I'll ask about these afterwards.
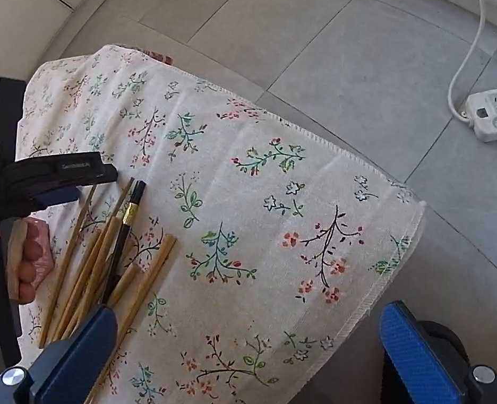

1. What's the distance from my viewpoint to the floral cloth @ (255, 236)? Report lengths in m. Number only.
0.221
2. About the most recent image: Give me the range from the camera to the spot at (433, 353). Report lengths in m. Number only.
0.074
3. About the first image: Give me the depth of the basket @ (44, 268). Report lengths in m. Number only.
0.317
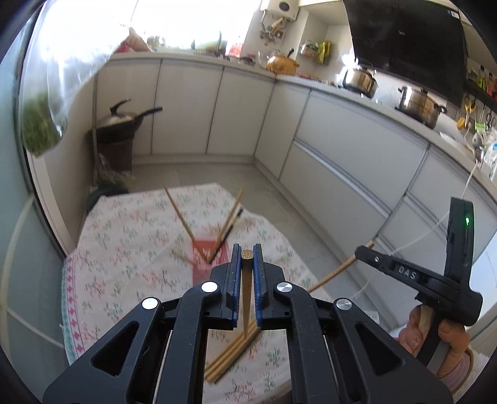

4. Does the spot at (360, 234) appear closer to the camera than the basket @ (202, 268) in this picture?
no
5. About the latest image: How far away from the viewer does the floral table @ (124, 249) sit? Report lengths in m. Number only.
0.393
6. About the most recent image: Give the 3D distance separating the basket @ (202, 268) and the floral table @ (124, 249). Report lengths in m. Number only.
0.238
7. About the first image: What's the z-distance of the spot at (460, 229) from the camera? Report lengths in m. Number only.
0.382
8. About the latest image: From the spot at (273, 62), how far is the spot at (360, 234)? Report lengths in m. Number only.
1.224
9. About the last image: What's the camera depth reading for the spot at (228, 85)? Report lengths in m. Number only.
1.085
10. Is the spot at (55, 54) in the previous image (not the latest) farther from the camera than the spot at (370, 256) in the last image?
yes
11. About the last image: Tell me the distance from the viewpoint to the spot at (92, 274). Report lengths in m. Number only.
0.306
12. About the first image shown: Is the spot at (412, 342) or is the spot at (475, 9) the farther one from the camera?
spot at (475, 9)
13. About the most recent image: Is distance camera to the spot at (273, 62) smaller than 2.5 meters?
yes
